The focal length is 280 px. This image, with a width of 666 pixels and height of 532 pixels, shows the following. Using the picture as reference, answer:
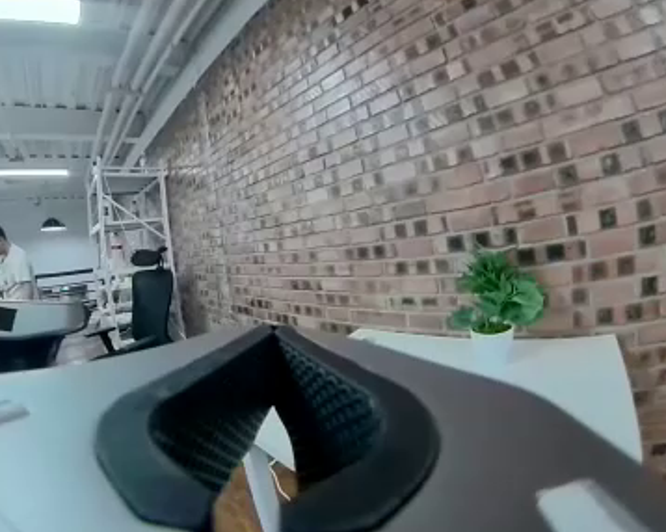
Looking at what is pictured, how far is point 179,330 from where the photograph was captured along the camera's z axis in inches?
94.47

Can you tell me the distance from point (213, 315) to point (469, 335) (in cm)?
165.7

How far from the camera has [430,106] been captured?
0.757 m

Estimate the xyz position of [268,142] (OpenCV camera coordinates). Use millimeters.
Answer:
(-298, -586, 1227)

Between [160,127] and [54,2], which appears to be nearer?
[54,2]

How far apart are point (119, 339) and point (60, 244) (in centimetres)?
382.7

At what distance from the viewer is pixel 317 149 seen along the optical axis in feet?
3.476

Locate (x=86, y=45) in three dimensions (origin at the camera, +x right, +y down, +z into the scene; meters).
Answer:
(-2.008, -1.729, 1.281)

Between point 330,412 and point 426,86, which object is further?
point 426,86

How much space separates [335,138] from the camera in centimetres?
99.3

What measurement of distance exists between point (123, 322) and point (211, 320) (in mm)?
748

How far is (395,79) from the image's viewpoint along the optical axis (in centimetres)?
79.2

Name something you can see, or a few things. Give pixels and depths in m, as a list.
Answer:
- plant (499, 292): 0.640 m

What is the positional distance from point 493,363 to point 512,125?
59.3 cm

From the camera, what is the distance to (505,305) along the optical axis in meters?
0.649

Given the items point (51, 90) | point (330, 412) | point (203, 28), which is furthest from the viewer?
point (51, 90)

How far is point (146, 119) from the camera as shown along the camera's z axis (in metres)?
2.518

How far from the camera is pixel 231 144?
4.692ft
